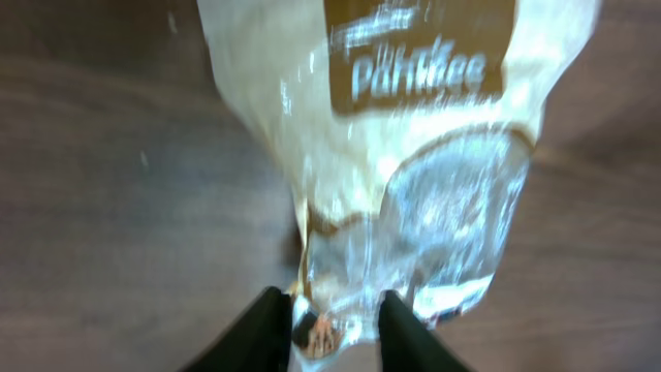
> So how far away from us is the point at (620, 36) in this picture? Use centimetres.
The depth is 15.7 cm.
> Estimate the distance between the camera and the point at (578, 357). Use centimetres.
About 36.5 cm from the camera.
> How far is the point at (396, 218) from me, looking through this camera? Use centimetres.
Roughly 15.9 cm.
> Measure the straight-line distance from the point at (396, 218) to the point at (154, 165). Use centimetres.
Roughly 11.6 cm.
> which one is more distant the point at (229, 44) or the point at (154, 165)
The point at (154, 165).
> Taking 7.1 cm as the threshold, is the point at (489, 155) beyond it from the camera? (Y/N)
Y
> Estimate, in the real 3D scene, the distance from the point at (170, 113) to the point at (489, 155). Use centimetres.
Close to 14.0 cm.
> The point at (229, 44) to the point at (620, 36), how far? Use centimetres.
Roughly 17.9 cm in a straight line.
